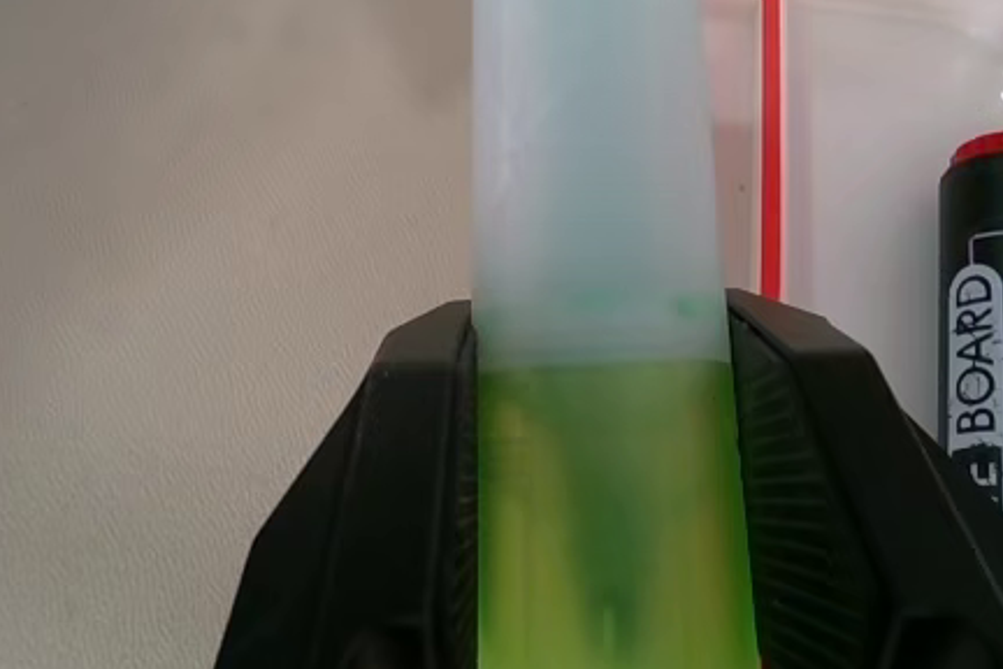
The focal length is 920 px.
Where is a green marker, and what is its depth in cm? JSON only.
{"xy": [614, 577], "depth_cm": 8.3}
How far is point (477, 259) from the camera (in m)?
0.096
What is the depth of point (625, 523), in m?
0.084
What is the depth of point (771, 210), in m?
0.156
